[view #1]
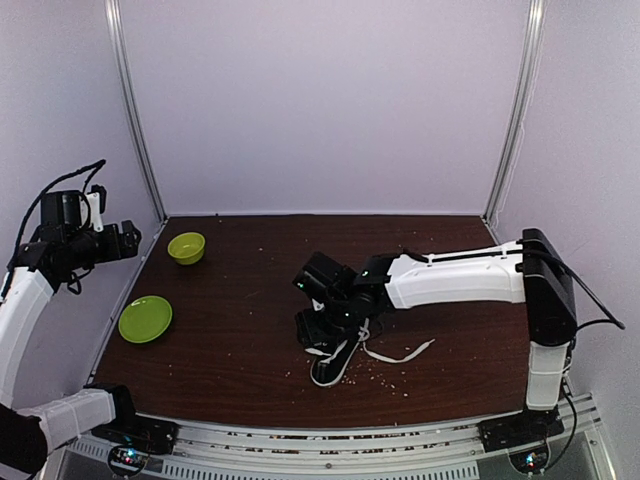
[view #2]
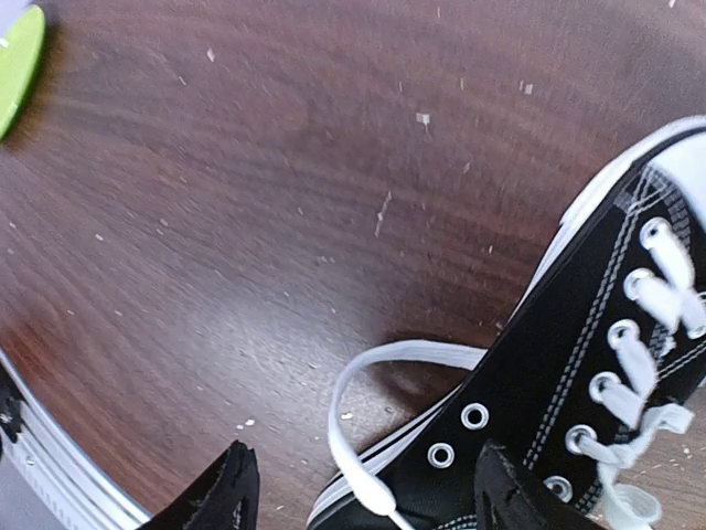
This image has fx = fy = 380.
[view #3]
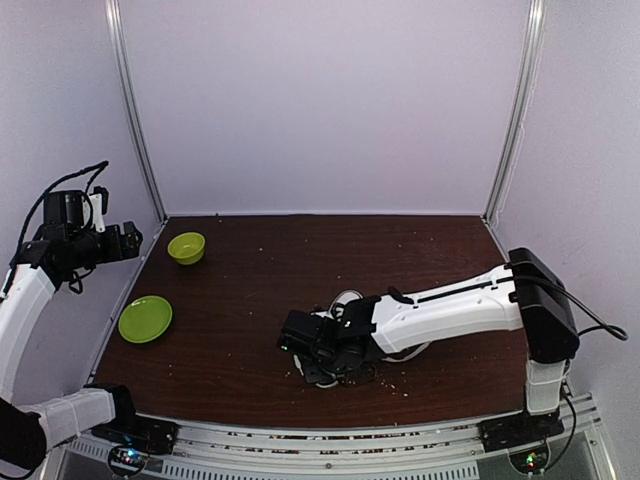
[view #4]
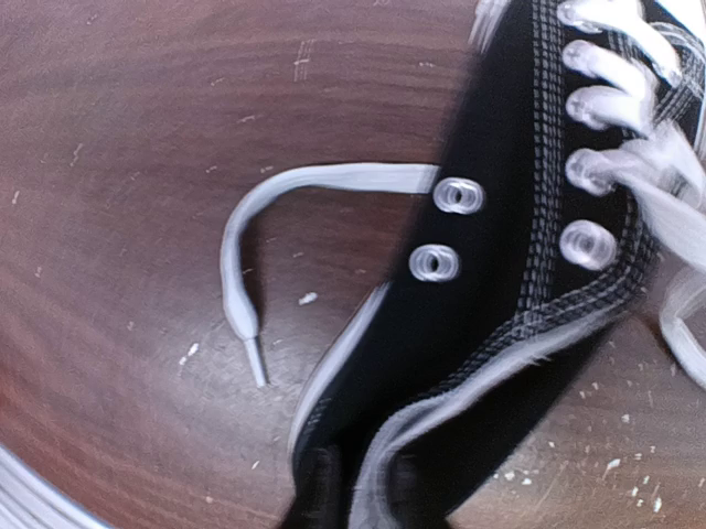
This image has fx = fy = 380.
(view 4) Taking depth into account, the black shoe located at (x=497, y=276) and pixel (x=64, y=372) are 0.194 meters apart.
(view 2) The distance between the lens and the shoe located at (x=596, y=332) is 0.098 meters.
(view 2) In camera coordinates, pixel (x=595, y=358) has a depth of 0.096 meters.
